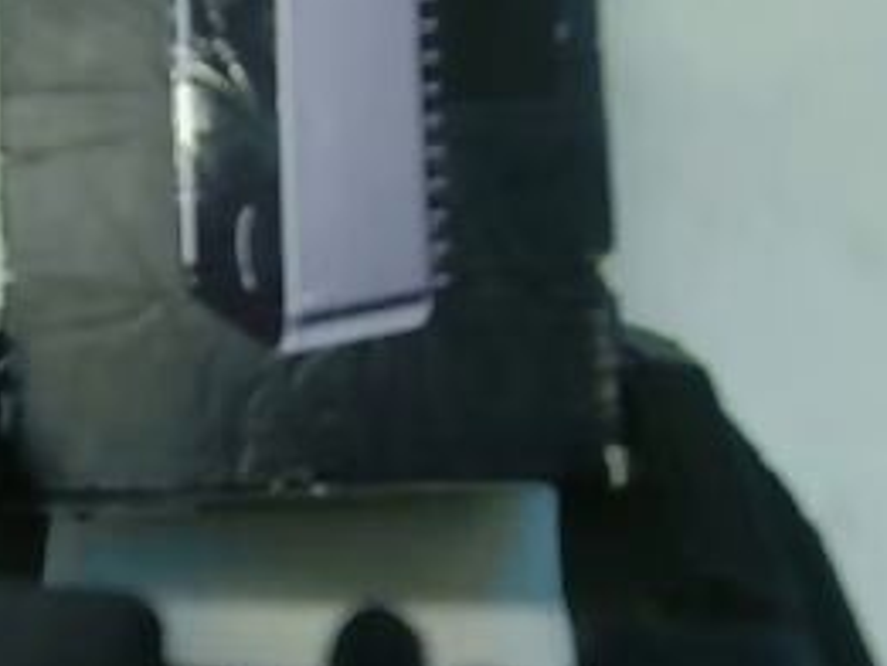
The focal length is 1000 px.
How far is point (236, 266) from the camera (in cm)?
9.2
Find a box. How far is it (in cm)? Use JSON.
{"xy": [307, 222], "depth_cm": 9.2}
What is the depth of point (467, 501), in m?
0.117
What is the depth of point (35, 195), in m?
0.094
